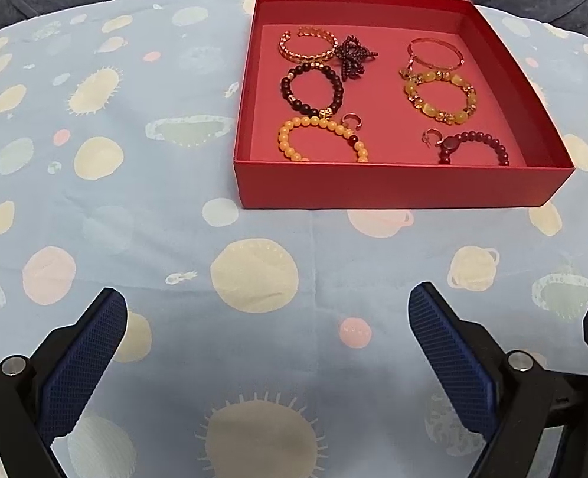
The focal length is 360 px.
Between the surface at (x=128, y=462) and the surface at (x=536, y=351), the lens is nearest to the surface at (x=128, y=462).
Between the surface at (x=121, y=21) and the desk near (x=145, y=225), the lens is nearest to the desk near (x=145, y=225).
Between the surface at (x=493, y=192) and the surface at (x=338, y=7), the lens is nearest to the surface at (x=493, y=192).
Between the surface at (x=129, y=80) and the surface at (x=206, y=277), the lens is nearest to the surface at (x=206, y=277).
The straight-line distance between the planet-print cloth near (x=86, y=213) and the desk near (x=145, y=225) is 0.052 metres.
The distance of the surface at (x=206, y=277) from the surface at (x=129, y=80) is about 0.224 metres.
Looking through the camera, the planet-print cloth near (x=86, y=213) is about 0.239 metres away.
A straight line from the surface at (x=493, y=192) to the surface at (x=121, y=21) would be 0.456 metres long.
